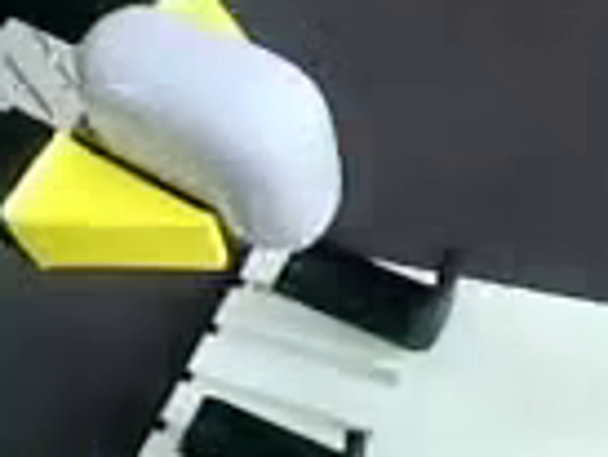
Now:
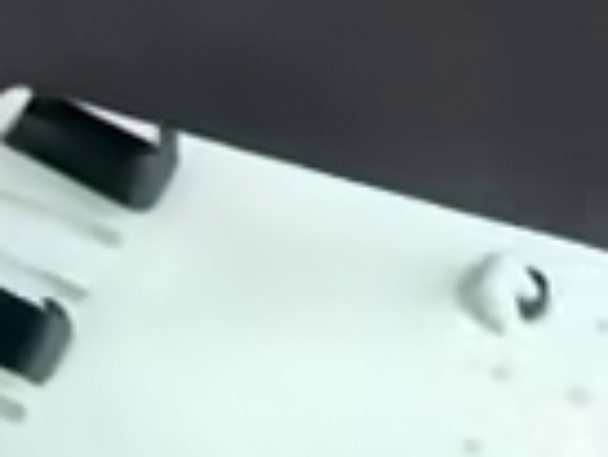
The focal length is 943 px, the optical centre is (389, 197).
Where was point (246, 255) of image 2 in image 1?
[528, 382]
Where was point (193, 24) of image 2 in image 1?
[440, 173]
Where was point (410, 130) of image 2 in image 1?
out of view
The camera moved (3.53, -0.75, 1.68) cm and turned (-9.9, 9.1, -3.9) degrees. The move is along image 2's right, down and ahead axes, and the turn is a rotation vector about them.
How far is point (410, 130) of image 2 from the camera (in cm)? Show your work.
Match in image 1: out of view, so can't triangulate
Estimated depth: about 27.8 cm
